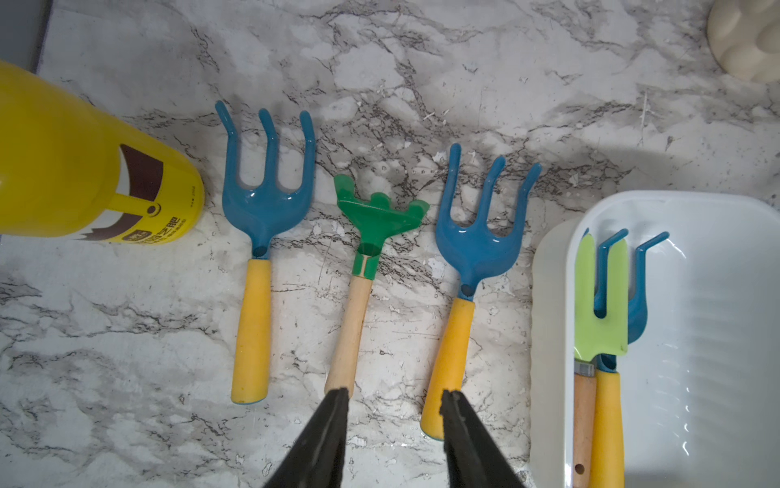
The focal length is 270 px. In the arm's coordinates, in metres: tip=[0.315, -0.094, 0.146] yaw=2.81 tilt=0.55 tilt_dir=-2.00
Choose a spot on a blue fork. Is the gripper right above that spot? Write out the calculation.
Blue fork: at (480, 253)
Where the gripper would land: (382, 324)
Gap right in the image: about 0.079 m
Gap up in the image: about 0.055 m
Image right, in the arm's axes = (cos(yaw), sin(yaw)) = (cos(2.81), sin(2.81)) = (-0.946, 0.326)
Image up, in the arm's axes = (-sin(yaw), cos(yaw)) = (-0.326, -0.946)
Move = gap right * image right + gap up * image up = 0.079 * (-0.946, 0.326) + 0.055 * (-0.326, -0.946) = (-0.093, -0.026) m
Goal = tip + move = (0.315, -0.094) + (-0.093, -0.026) = (0.222, -0.120) m
Length of the move = sqrt((-0.093)^2 + (-0.026)^2) = 0.097 m
Lined up (within 0.02 m)? 0.097 >= 0.02, so no
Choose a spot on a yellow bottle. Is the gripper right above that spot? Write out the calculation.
Yellow bottle: at (93, 181)
Where the gripper would land: (382, 324)
Gap right in the image: about -0.149 m
Gap up in the image: about 0.084 m
Image right, in the arm's axes = (cos(yaw), sin(yaw)) = (cos(2.81), sin(2.81)) = (-0.946, 0.326)
Image up, in the arm's axes = (-sin(yaw), cos(yaw)) = (-0.326, -0.946)
Move = gap right * image right + gap up * image up = -0.149 * (-0.946, 0.326) + 0.084 * (-0.326, -0.946) = (0.114, -0.128) m
Goal = tip + move = (0.315, -0.094) + (0.114, -0.128) = (0.429, -0.222) m
Length of the move = sqrt(0.114^2 + (-0.128)^2) = 0.171 m
Lined up (within 0.02 m)? 0.171 >= 0.02, so no
